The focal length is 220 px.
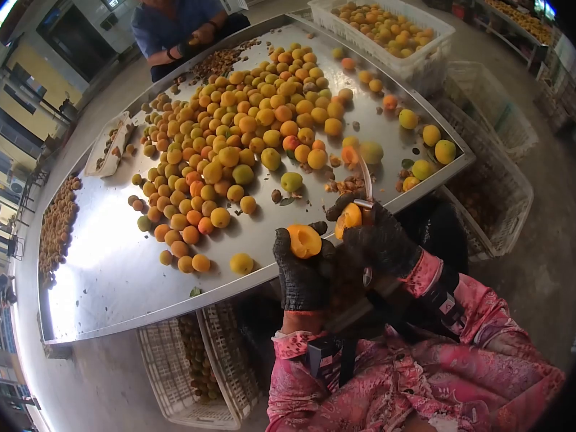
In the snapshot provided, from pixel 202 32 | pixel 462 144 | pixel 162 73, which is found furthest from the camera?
pixel 162 73

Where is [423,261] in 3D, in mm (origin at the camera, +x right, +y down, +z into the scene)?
(191, 66, 263)

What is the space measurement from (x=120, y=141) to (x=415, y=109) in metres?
1.056

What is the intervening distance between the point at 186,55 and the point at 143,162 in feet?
1.641

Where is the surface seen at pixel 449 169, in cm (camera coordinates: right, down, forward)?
(33.3, -9.1, 35.8)

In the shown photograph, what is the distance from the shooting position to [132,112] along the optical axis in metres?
0.816

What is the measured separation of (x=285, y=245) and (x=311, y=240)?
0.042 meters

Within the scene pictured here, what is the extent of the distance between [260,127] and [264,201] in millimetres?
191

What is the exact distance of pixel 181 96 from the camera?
733 millimetres

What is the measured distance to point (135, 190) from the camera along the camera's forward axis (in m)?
0.652

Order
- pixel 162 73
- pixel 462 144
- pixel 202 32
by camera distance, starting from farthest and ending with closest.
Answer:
pixel 162 73 → pixel 202 32 → pixel 462 144

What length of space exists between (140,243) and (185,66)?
795 millimetres

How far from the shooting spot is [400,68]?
0.441m

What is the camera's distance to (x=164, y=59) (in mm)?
699

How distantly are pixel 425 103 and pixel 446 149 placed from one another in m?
0.127

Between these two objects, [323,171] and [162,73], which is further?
[162,73]

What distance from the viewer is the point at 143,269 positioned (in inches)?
20.24

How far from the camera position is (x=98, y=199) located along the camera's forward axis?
663 millimetres

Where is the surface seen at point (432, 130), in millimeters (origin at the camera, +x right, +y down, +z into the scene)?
(336, -190, 402)

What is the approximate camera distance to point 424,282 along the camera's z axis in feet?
0.864

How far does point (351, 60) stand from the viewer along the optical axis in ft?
1.758

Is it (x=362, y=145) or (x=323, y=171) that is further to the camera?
(x=323, y=171)

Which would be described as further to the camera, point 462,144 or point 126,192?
point 126,192
